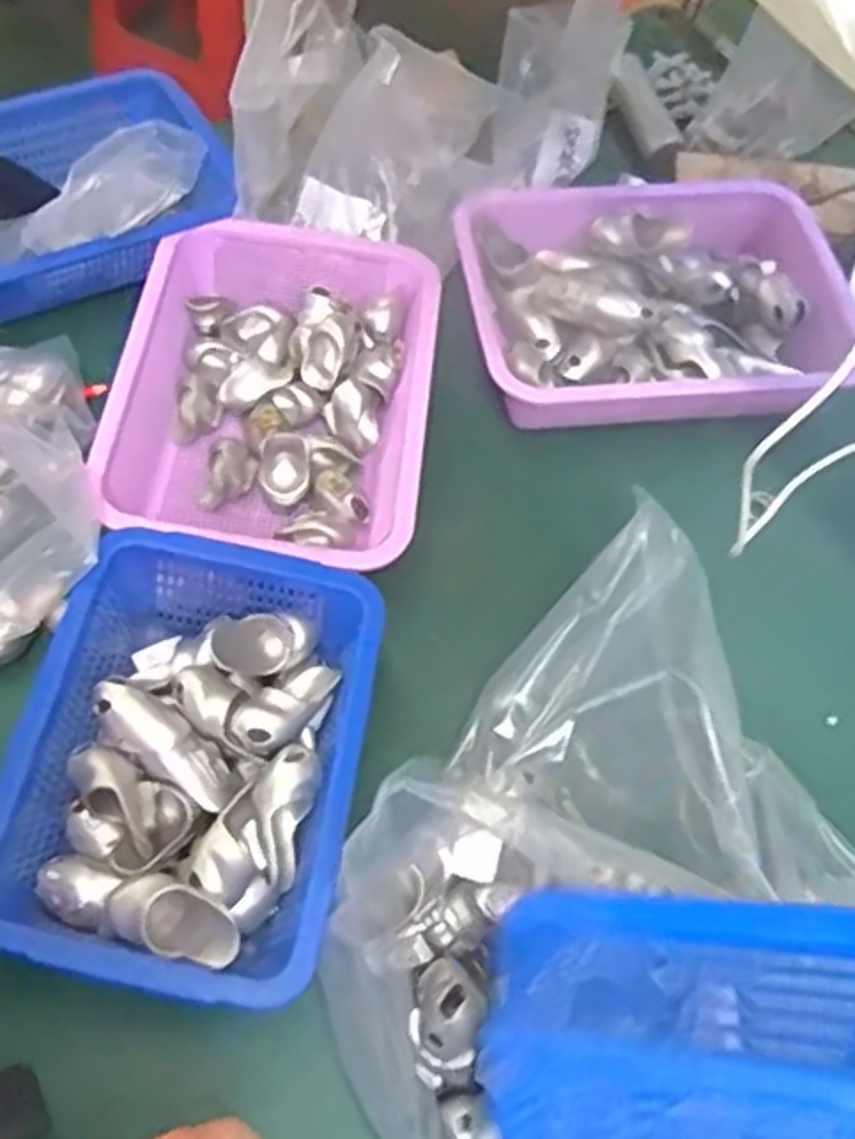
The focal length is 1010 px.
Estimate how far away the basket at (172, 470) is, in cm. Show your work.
Endpoints: (118, 363), (429, 417)
Physical size ≈ 24.0 cm
Size in pixels = sqrt((429 - 118)^2 + (417 - 363)^2) = 316 px
Distance = focal length * physical size / size in pixels = 1010 * 24.0 / 316 = 76.7 cm
